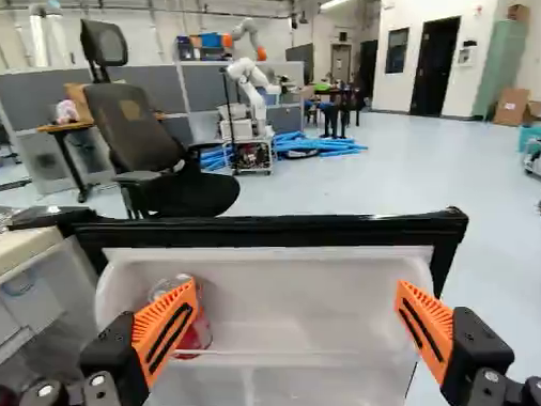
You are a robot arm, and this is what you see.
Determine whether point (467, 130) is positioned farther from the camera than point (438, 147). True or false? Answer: True.
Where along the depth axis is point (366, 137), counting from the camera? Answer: 465 centimeters.
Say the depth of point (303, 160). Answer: 358 centimeters.
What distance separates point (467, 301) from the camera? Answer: 110 centimeters.
